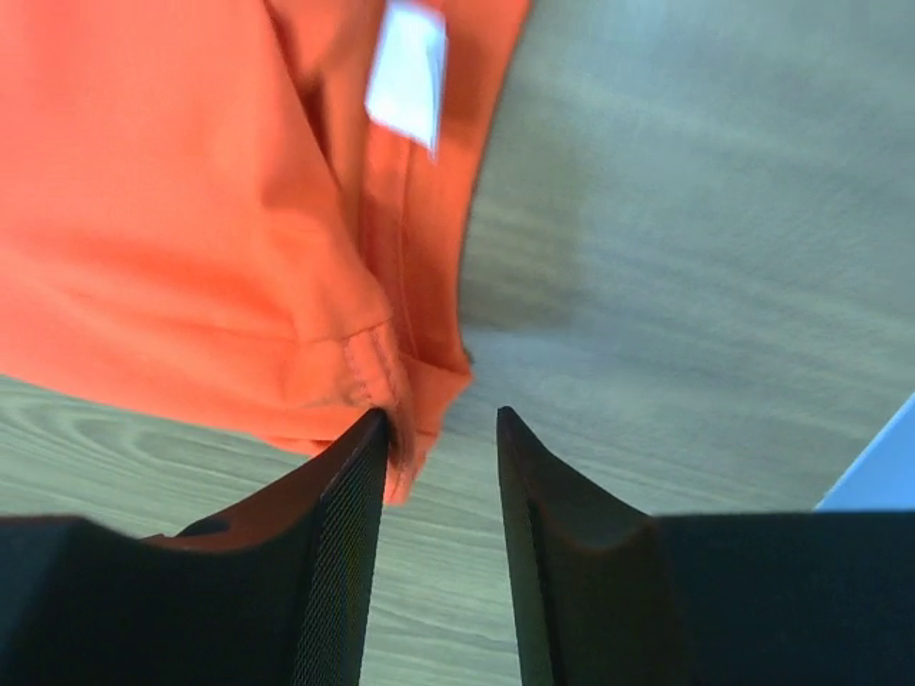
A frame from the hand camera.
[request] quick one: does the t-shirt at (185, 215) move right or left to get to the white neck tag at (408, 70)?
[reply] right
[request] The white neck tag at (408, 70) remains still. In the picture, must the t-shirt at (185, 215) travel down or up to get to it?
[reply] up
